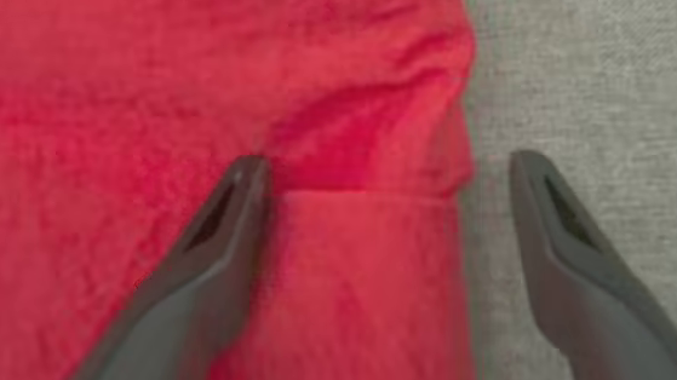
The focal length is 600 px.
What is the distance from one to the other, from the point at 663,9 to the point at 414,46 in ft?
0.185

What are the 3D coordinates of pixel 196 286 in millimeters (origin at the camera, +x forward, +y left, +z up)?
(83, 19, -13)

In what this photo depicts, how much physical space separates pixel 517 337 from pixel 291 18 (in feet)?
0.234

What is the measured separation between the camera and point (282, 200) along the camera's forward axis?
4.34 inches

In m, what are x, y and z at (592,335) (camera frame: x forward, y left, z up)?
(0.074, -0.031, -0.018)

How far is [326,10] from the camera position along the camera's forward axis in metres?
0.107

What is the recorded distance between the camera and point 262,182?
10.5 cm

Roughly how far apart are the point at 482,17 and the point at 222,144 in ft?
0.205

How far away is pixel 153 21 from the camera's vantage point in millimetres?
109

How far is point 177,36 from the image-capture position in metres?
0.109

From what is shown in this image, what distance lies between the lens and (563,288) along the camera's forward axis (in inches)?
3.19

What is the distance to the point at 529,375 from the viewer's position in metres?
0.109

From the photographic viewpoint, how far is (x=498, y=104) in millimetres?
122

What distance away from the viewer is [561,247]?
0.274ft

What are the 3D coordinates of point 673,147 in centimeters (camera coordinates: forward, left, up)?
(11.1, -6.4, 0.8)
